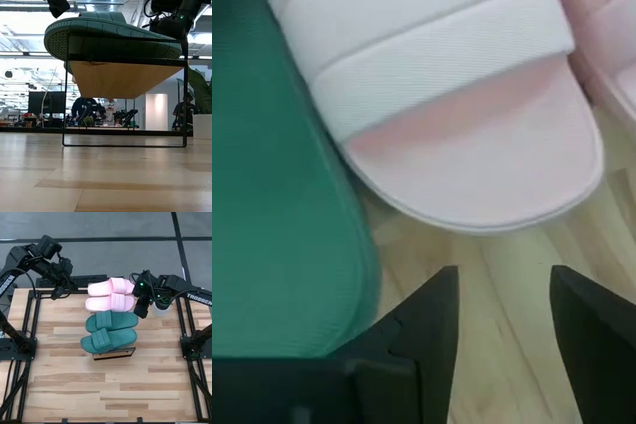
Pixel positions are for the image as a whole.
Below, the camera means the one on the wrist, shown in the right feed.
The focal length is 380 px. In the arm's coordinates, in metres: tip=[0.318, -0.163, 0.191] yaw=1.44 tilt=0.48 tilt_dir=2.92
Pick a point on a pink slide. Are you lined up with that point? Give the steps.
Pink slide: pixel (468, 130)
Going straight down, the gripper lands at: (469, 267)
Error right in the picture ≈ -0.010 m
Error up in the picture ≈ 0.051 m
Picture right, in the arm's axes = (cos(yaw), sin(yaw)) = (cos(1.44), sin(1.44)) = (0.130, 0.991)
Picture up, in the arm's axes = (-sin(yaw), cos(yaw)) = (-0.991, 0.130)
Move = error right × picture right + error up × picture up = -0.010 × (0.130, 0.991) + 0.051 × (-0.991, 0.130) = (-0.052, -0.003) m
Goal = tip + move = (0.318, -0.163) + (-0.052, -0.003) = (0.266, -0.166) m
Distance to move = √((-0.052)² + (-0.003)²) = 0.052 m
Lined up (within 0.02 m)? 0.052 ≥ 0.02, so no
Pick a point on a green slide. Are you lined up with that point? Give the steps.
Green slide: pixel (220, 202)
Going straight down, the gripper lands at: (469, 267)
Error right in the picture ≈ -0.095 m
Error up in the picture ≈ 0.025 m
Picture right, in the arm's axes = (cos(yaw), sin(yaw)) = (cos(1.44), sin(1.44)) = (0.130, 0.991)
Picture up, in the arm's axes = (-sin(yaw), cos(yaw)) = (-0.991, 0.130)
Move = error right × picture right + error up × picture up = -0.095 × (0.130, 0.991) + 0.025 × (-0.991, 0.130) = (-0.037, -0.091) m
Goal = tip + move = (0.318, -0.163) + (-0.037, -0.091) = (0.281, -0.254) m
Distance to move = √((-0.037)² + (-0.091)²) = 0.098 m
Lined up (within 0.02 m)? 0.098 ≥ 0.02, so no
